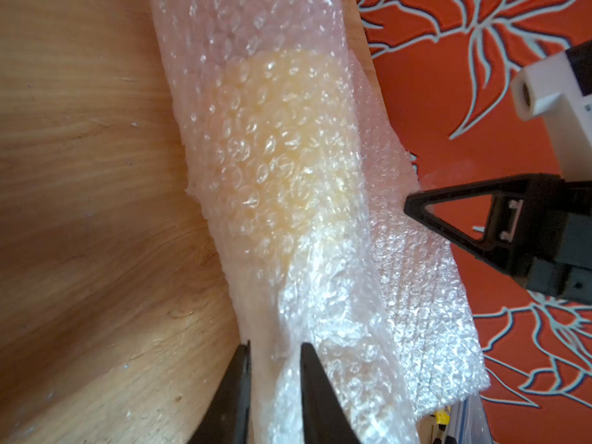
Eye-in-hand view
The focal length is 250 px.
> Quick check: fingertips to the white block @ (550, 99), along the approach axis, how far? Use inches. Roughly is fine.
5
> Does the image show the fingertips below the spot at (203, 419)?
no
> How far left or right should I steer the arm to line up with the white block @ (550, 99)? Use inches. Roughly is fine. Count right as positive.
7
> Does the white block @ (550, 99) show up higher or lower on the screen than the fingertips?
higher
